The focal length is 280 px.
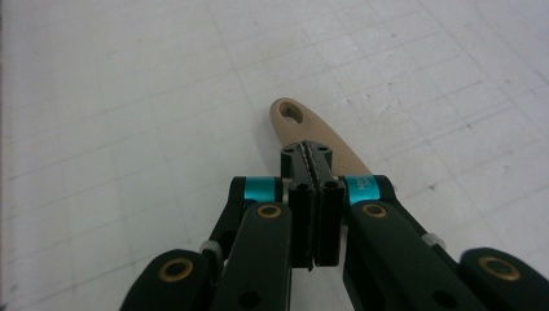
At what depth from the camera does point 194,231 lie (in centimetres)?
11.7

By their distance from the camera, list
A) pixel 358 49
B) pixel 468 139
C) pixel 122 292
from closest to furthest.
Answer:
pixel 122 292
pixel 468 139
pixel 358 49

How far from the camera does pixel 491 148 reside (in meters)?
0.13

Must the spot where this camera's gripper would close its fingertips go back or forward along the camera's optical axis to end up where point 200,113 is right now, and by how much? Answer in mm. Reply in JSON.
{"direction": "forward", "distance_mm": 29}

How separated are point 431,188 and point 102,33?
0.646 ft

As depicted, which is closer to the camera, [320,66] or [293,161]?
[293,161]

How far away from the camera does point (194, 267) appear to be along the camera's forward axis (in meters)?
0.05

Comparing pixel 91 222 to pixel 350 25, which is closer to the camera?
pixel 91 222

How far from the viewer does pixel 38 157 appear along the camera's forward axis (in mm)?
133

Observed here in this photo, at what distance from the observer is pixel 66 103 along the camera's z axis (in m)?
0.15

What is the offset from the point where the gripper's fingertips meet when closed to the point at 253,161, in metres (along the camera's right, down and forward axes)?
(-0.018, -0.004, 0.017)

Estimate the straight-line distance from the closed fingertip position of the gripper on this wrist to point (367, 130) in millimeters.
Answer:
47

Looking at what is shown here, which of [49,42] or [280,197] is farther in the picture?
[49,42]

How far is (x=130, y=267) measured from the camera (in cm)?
11.2

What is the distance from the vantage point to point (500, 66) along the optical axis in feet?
0.50

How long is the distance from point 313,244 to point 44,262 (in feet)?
0.37

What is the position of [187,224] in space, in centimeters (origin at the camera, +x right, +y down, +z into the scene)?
(-3.7, 2.9, 11.9)

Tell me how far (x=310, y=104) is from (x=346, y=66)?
0.105ft

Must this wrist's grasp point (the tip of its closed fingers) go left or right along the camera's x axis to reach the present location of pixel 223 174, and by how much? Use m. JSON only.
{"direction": "left", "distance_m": 0.032}

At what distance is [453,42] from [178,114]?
6.21 inches

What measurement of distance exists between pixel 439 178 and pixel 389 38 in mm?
85

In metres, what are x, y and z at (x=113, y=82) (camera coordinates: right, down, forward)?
(-0.087, -0.039, 0.151)

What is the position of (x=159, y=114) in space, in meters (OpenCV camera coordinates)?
(-0.058, -0.020, 0.141)

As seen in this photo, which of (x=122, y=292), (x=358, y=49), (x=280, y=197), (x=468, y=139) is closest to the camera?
(x=280, y=197)

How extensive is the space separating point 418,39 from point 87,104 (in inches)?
7.28

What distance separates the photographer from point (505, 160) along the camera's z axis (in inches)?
5.06

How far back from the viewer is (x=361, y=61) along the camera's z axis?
0.504ft
